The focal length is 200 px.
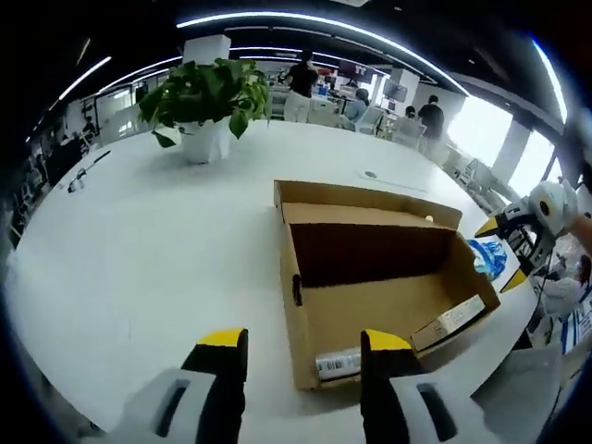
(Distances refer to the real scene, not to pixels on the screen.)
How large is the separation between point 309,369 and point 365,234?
167mm

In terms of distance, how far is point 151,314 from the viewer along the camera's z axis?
0.18 m

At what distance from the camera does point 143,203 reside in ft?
1.02

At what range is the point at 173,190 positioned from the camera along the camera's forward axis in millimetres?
353

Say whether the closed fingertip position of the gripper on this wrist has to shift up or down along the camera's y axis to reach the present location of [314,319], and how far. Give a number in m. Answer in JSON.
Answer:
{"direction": "down", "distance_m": 0.043}

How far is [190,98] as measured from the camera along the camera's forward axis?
26.7 cm

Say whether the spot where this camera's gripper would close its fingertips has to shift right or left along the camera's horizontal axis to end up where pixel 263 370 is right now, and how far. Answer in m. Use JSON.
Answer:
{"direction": "left", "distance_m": 0.042}

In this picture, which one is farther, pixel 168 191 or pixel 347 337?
pixel 168 191

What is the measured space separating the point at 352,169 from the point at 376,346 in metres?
0.55

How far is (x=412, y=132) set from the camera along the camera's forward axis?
2349mm

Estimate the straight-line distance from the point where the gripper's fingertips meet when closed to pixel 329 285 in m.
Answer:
0.14

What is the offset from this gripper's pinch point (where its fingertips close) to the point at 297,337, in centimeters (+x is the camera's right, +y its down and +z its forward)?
(-0.4, 3.0, 2.6)

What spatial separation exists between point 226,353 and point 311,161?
0.54m

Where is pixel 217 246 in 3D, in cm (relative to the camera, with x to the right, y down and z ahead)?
(-13.1, 0.8, 27.4)

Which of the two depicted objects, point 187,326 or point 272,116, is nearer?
point 187,326

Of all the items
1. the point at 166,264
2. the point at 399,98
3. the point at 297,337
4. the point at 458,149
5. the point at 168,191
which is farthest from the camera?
the point at 458,149

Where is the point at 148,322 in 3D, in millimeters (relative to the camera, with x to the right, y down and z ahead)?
(-197, 102, 170)

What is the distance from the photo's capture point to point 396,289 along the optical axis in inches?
10.57

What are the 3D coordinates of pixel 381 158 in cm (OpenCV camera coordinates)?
(31.1, -33.5, 70.0)

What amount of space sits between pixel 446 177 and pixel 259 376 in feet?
3.81

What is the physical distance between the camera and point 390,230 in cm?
23.4

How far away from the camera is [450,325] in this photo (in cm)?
16.6

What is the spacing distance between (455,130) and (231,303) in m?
5.49

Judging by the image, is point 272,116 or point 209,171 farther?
point 272,116

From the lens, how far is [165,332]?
0.17 m

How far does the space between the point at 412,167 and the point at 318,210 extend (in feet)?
2.25

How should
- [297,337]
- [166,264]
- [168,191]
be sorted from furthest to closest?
[168,191] > [166,264] > [297,337]
